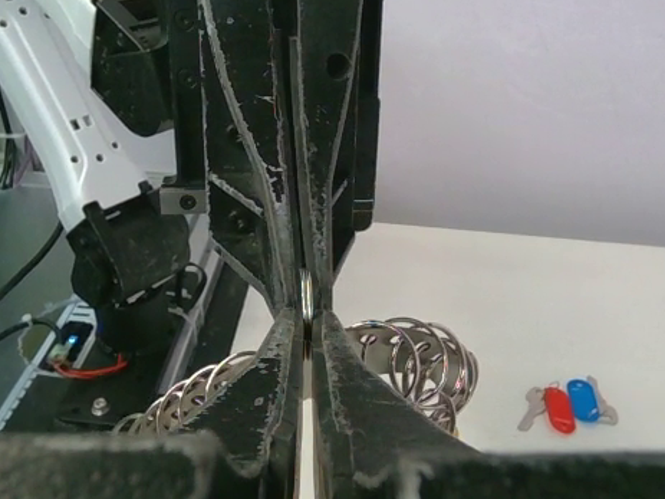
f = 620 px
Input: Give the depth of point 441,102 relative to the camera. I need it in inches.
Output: Roughly 28.6 inches.
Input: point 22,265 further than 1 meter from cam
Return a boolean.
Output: False
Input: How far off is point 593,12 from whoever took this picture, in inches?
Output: Roughly 26.0 inches.
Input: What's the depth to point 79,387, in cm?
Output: Roughly 50.2 centimeters.
